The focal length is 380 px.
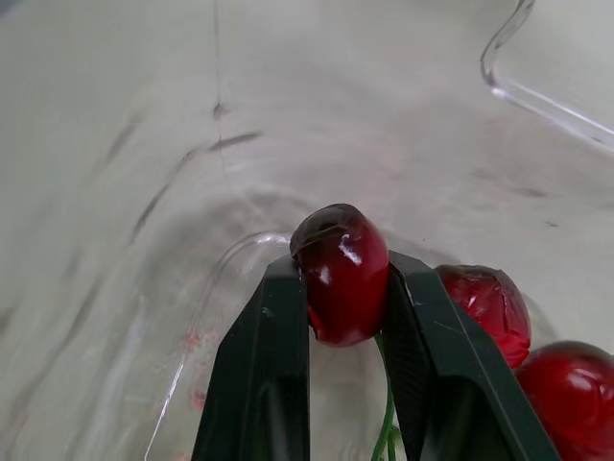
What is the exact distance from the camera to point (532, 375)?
0.091 meters

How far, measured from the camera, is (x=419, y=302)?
6.9 centimetres

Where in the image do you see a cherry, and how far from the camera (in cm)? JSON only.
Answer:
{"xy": [338, 299], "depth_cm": 7.9}

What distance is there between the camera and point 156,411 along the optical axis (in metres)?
0.112

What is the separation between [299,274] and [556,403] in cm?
6.7

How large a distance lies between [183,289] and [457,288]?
0.272 feet

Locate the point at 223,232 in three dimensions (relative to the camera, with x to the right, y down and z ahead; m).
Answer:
(-0.029, 0.000, 0.126)

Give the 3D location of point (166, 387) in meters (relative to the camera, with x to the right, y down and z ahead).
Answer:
(-0.044, 0.048, 0.114)

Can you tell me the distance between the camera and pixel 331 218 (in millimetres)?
86

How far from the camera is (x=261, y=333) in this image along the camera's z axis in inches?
2.54

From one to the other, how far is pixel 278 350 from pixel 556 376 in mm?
70

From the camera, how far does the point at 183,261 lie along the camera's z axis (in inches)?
4.84

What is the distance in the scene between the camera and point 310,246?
0.273 feet

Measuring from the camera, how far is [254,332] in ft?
0.213

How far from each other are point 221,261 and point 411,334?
0.076 m

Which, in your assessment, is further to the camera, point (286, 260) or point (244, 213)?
point (244, 213)

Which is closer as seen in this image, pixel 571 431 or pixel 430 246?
pixel 571 431
